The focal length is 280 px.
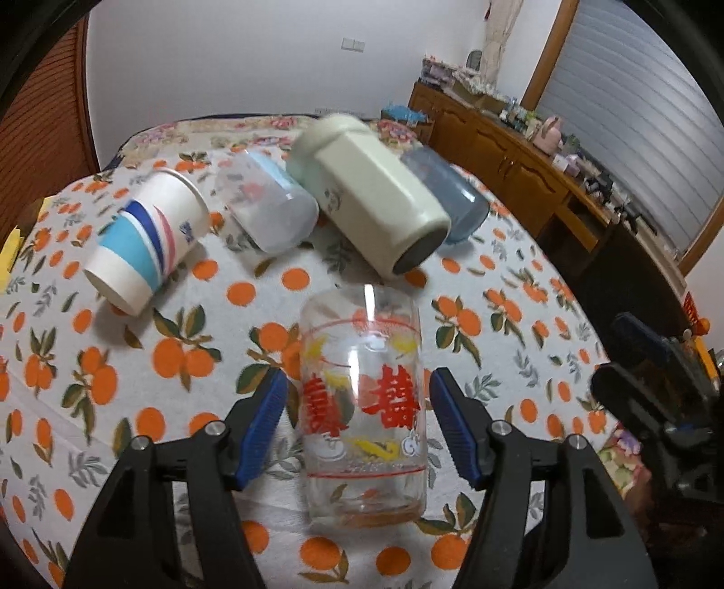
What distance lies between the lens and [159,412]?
0.119 m

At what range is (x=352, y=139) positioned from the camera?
0.629 ft

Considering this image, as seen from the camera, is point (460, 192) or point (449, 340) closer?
point (449, 340)

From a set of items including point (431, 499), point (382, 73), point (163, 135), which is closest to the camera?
point (431, 499)

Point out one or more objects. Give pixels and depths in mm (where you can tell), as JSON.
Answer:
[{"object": "cream faceted cup", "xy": [371, 195], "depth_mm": 180}, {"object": "paper cup", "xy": [145, 240], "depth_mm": 127}, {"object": "frosted plastic cup", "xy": [267, 204], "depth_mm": 176}, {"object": "blue-grey translucent cup", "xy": [446, 199]}, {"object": "orange-patterned tablecloth", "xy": [181, 326], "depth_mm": 153}, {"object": "glass cup", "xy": [364, 403]}]

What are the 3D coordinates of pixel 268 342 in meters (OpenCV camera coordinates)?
(-0.056, 0.026, 0.166)

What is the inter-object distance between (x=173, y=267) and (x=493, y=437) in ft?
0.656

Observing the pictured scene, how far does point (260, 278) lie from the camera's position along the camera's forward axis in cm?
19.3

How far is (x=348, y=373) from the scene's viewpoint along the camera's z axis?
0.107m

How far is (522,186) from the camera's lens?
3.902ft

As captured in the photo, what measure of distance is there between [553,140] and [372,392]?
172.0cm

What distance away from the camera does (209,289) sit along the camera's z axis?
176mm

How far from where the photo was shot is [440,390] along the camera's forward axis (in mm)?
102

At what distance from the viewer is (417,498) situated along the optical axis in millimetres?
91

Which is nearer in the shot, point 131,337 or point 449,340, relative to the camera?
point 131,337

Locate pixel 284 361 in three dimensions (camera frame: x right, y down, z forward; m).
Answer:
(-0.045, 0.036, 0.161)

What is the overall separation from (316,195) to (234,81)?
1965 mm

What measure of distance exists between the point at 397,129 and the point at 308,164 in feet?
4.164
